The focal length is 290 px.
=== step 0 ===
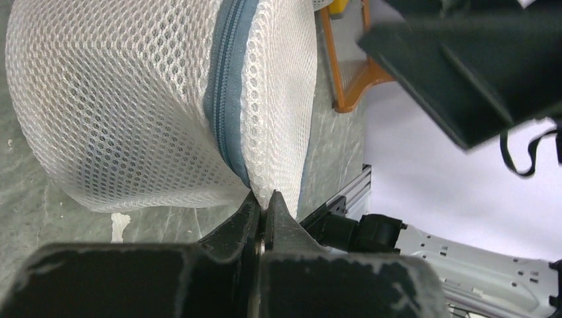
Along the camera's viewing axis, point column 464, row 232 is 69.9 centimeters out.
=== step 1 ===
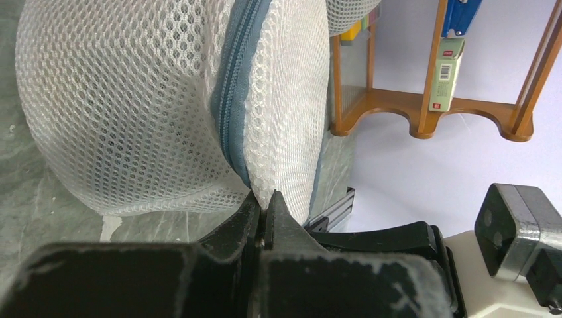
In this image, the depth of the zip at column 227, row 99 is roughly 11.0 centimeters.
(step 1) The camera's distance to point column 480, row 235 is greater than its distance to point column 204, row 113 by 5.5 centimeters.
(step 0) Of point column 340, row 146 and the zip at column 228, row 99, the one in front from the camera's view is the zip at column 228, row 99.
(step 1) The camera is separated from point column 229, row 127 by 11.3 centimeters.
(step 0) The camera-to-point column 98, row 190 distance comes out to 15.0 centimeters.
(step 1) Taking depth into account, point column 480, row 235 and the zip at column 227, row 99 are 17.0 centimeters apart.
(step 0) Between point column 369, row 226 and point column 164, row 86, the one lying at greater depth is point column 369, row 226.
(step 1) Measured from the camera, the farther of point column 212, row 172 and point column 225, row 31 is point column 212, row 172.
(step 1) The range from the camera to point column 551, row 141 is 56.6 centimeters.
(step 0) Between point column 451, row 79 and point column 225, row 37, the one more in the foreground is point column 225, row 37.
